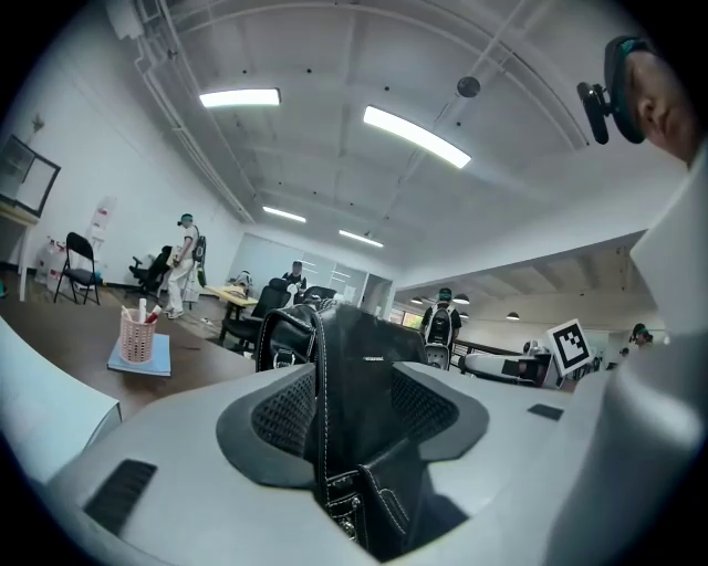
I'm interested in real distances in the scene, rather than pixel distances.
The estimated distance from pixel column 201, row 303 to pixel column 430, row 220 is 6.1 metres.
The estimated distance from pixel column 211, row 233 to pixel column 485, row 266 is 6.0 metres.
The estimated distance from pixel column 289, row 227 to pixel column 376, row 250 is 3.1 metres.
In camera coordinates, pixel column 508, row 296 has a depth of 5.7 metres.
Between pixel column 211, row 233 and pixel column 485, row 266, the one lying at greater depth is pixel column 211, row 233.
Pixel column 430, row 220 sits 4.1 metres from the camera.
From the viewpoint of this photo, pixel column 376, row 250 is 5.7 metres away.
